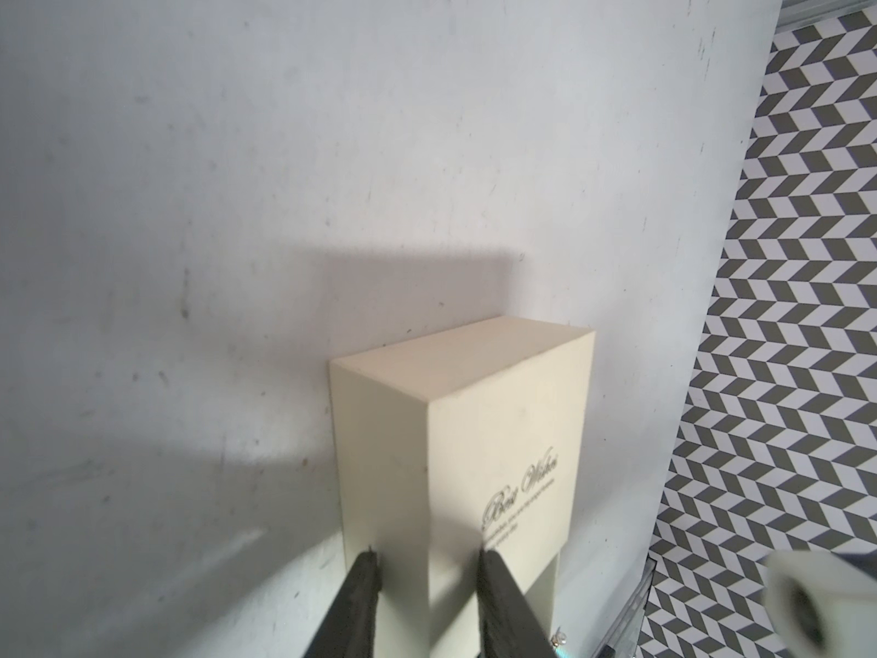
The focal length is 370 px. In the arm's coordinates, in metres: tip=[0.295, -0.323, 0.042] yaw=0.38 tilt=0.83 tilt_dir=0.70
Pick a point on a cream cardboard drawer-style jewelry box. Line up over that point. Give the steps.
Cream cardboard drawer-style jewelry box: pixel (459, 407)
Where the gripper would land: (399, 554)
Gap right in the picture ≈ 0.001 m
Gap up in the picture ≈ 0.041 m
Picture right, in the arm's axes = (cos(yaw), sin(yaw)) = (cos(0.38), sin(0.38)) = (0.929, 0.371)
Picture up, in the arm's axes = (-sin(yaw), cos(yaw)) = (-0.371, 0.929)
Move = gap right × picture right + gap up × picture up = 0.001 × (0.929, 0.371) + 0.041 × (-0.371, 0.929) = (-0.014, 0.038) m
New position = tip + move = (0.295, -0.323) + (-0.014, 0.038) = (0.281, -0.285) m
Distance to move = √((-0.014)² + 0.038²) = 0.040 m
Lined up already (within 0.02 m)? 0.040 ≥ 0.02, so no
